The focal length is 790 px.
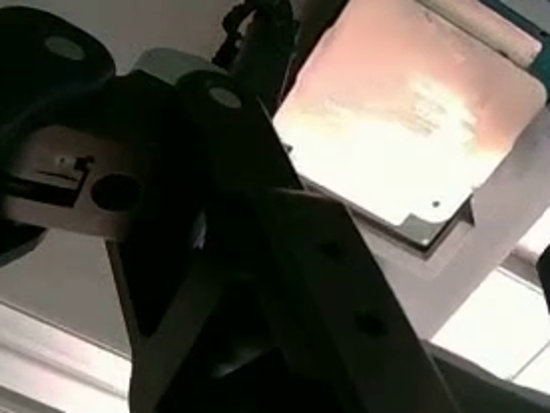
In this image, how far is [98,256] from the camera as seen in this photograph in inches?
7.77

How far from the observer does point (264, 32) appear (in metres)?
0.137

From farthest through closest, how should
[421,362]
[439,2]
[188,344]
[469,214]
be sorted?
[469,214], [439,2], [188,344], [421,362]

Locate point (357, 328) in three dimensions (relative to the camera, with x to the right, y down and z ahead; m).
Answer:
(0.008, 0.012, 0.080)

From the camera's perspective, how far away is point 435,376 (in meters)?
0.078

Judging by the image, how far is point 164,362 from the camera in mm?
107

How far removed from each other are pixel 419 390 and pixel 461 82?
0.270ft

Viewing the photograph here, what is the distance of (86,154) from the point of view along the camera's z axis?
0.340 feet

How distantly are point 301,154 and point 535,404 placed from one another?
80 mm

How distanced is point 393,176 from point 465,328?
6.7cm

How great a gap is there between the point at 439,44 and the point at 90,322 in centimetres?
11.9

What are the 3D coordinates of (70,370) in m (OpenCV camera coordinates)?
(-0.056, 0.045, 0.230)

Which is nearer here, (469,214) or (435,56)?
(435,56)

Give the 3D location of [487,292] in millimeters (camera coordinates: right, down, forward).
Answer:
(54, 22, 198)

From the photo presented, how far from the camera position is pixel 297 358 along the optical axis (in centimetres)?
8.1

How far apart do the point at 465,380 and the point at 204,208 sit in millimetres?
38

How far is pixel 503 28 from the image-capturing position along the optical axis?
0.141 meters

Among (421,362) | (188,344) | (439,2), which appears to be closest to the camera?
(421,362)

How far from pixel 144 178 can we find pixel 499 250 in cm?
10.3

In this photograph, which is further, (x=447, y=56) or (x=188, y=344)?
(x=447, y=56)

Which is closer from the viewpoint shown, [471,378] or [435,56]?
[471,378]

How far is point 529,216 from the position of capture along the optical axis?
176 millimetres

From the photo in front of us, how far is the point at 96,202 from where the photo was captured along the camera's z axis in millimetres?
107
